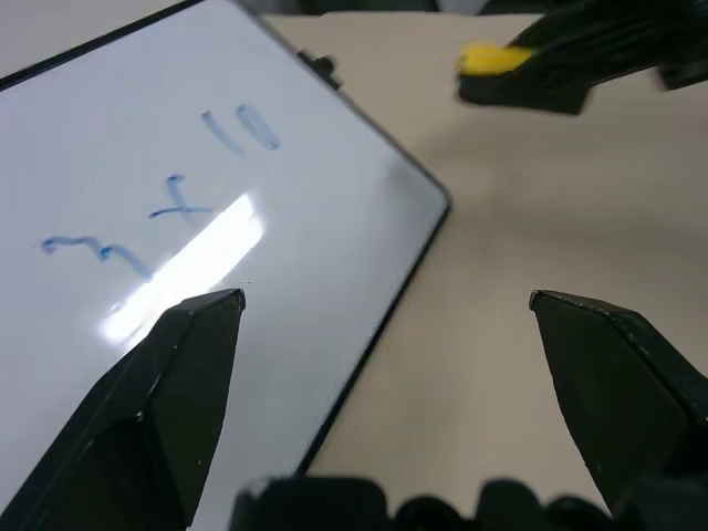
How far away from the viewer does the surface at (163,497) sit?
About 2.6 inches.
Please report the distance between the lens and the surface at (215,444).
The camera is 3.3 inches from the surface at (215,444).
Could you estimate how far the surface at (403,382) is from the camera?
About 8.1 inches.
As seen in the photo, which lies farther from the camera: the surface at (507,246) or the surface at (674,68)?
The surface at (507,246).
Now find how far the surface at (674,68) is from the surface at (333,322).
That's roughly 7.5 inches.
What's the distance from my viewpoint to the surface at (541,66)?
Maybe 7.8 inches.
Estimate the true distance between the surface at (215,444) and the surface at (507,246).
Approximately 8.6 inches.
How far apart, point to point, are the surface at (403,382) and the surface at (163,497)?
Straight line: 6.0 inches.
